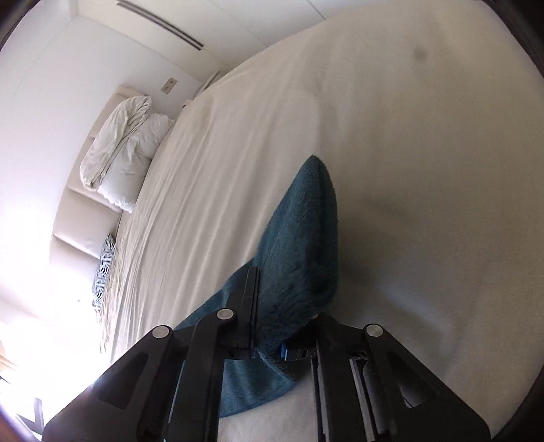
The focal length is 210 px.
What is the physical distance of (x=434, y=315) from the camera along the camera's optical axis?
0.07 m

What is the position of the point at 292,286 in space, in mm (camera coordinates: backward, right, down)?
(-80, 9, 26)

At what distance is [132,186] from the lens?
3.005 feet

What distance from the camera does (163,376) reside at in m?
0.05

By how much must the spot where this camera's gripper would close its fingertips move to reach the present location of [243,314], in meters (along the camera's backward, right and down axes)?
(0.048, -0.011, 0.003)

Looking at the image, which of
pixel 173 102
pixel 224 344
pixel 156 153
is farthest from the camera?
pixel 173 102

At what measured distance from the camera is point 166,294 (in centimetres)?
26.5

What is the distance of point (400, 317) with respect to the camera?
8.6 cm

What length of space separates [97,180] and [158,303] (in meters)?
0.94

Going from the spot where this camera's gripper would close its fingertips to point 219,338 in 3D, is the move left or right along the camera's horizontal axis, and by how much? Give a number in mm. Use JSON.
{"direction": "left", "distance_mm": 19}

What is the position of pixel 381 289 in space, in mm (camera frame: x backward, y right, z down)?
(-100, 62, 38)

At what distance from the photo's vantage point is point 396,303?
9.1 centimetres

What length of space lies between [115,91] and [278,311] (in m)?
1.98

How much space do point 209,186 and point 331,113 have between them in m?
0.19

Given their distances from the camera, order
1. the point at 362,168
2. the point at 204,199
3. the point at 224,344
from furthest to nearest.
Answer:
the point at 204,199 > the point at 362,168 > the point at 224,344

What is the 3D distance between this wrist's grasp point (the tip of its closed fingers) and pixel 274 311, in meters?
0.05

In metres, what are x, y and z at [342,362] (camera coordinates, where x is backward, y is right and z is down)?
(-0.053, 0.023, 0.045)

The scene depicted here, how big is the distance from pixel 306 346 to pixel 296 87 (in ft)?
0.94

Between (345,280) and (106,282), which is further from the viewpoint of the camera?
(106,282)

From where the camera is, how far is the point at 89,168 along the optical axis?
0.76 m

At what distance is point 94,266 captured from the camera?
4.175ft

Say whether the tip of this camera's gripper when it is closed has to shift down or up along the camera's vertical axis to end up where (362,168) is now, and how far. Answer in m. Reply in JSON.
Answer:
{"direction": "up", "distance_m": 0.074}

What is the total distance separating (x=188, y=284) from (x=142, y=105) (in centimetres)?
103.7

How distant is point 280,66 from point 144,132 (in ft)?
2.89

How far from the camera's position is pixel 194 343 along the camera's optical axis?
0.06 metres

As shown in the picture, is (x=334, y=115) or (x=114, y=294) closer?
(x=334, y=115)

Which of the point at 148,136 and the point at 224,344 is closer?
the point at 224,344
